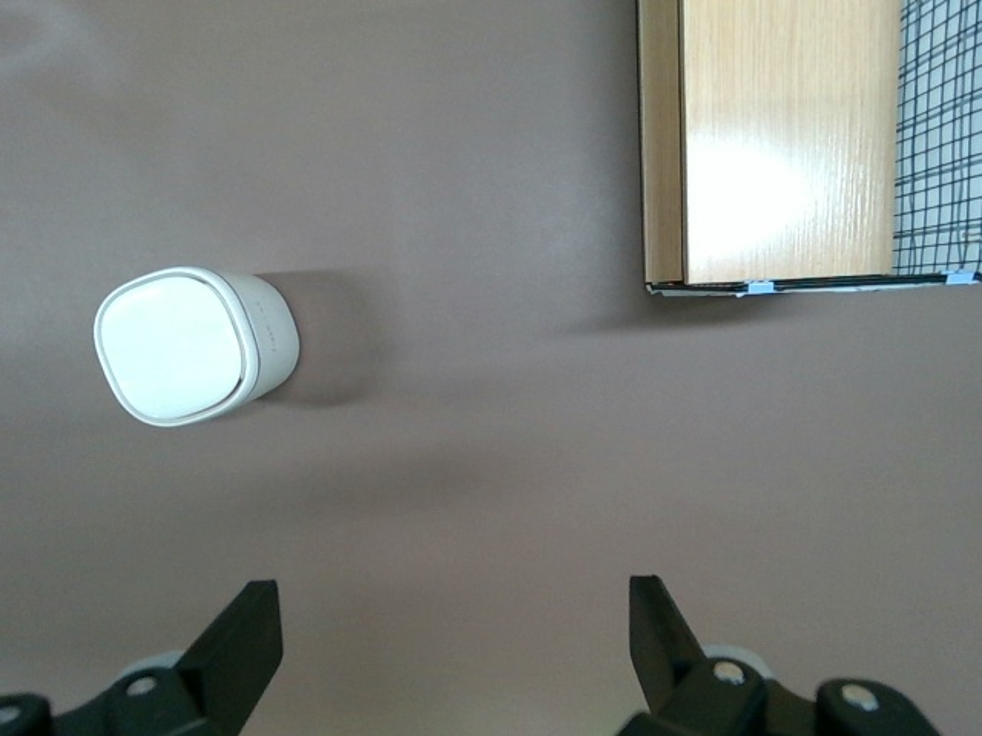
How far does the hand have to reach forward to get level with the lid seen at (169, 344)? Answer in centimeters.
35.0 cm
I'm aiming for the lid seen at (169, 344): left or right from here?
left
